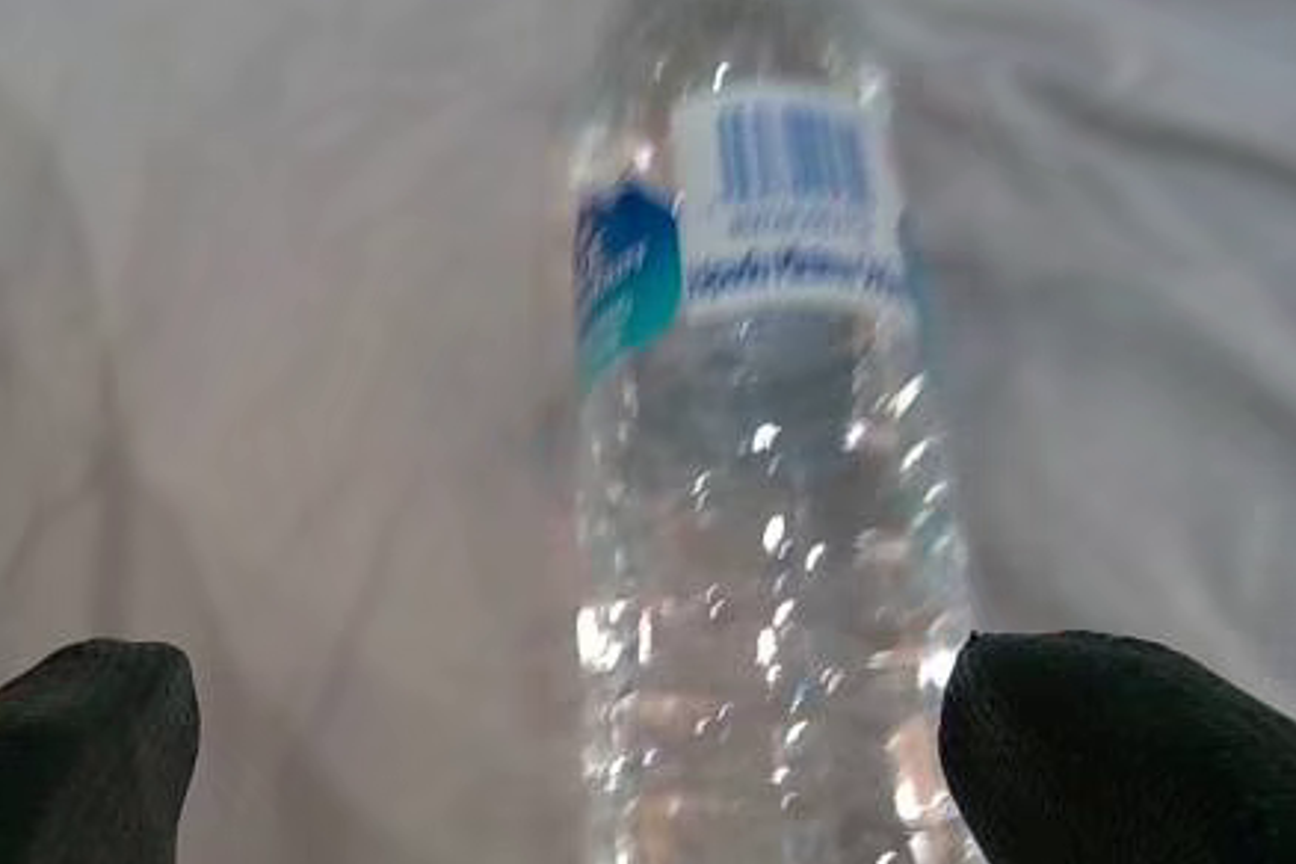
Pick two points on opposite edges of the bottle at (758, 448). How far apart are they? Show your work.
Real size ≈ 6.0 cm
Endpoints: (581, 473), (936, 424)
Size in the image = √((936 - 581)² + (473 - 424)²) = 358 px
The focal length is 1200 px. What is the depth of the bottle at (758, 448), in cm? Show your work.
Distance from the camera = focal length × real size / size in the image = 1200 × 6.0 / 358 = 20.1 cm
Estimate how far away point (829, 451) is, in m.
0.19
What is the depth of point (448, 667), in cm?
21.5
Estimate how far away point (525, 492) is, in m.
0.22
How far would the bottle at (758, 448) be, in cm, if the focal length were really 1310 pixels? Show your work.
Distance from the camera = focal length × real size / size in the image = 1310 × 6.0 / 358 = 22.0 cm
